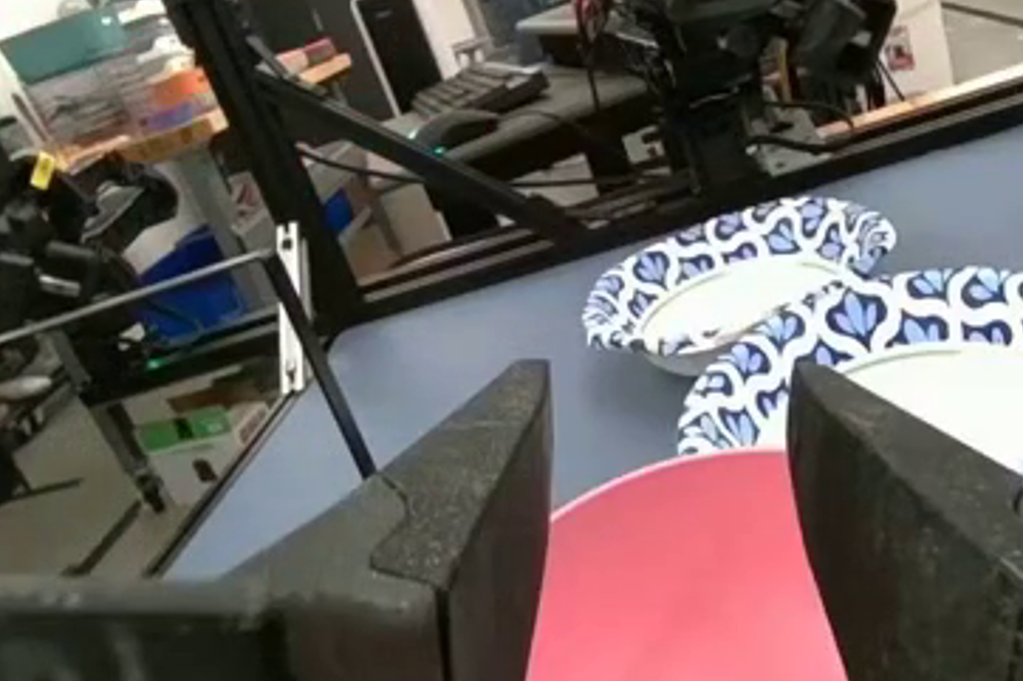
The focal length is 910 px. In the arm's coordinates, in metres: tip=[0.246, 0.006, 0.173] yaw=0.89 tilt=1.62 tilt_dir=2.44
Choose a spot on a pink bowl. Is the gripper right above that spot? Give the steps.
Pink bowl: at (693, 577)
Spot straight below the gripper: below the picture
Offset right in the picture ≈ -0.024 m
Offset up in the picture ≈ 0.160 m
Picture right, in the arm's axes = (cos(yaw), sin(yaw)) = (cos(0.89), sin(0.89)) = (0.629, 0.777)
Picture up, in the arm's axes = (-sin(yaw), cos(yaw)) = (-0.777, 0.629)
Move = offset right × picture right + offset up × picture up = -0.024 × (0.629, 0.777) + 0.160 × (-0.777, 0.629) = (-0.139, 0.082) m
Target = tip + move = (0.246, 0.006) + (-0.139, 0.082) = (0.107, 0.088) m
Distance to move = √((-0.139)² + 0.082²) = 0.161 m
Lined up (within 0.02 m)? 0.161 ≥ 0.02, so no
